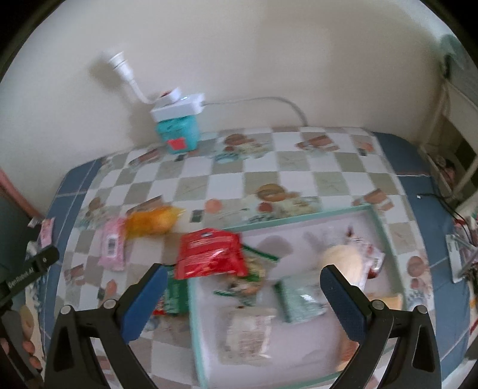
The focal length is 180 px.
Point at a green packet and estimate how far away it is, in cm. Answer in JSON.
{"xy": [302, 300], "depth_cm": 19.2}
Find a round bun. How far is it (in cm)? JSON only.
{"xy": [346, 258], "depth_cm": 18.1}
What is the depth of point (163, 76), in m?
0.293
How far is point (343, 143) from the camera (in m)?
0.367
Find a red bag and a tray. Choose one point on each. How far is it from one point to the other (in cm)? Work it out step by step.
Red bag: pixel (208, 251), depth ~ 21.1 cm
Tray: pixel (304, 350), depth ~ 17.8 cm
Difference across the image ~ 17.9 cm
Depth difference = 21.1 - 17.8 = 3.3 cm
Straight-line distance = sqrt(difference across the image**2 + depth difference**2) = sqrt(17.9**2 + 3.3**2) = 18.2 cm
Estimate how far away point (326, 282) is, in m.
0.091
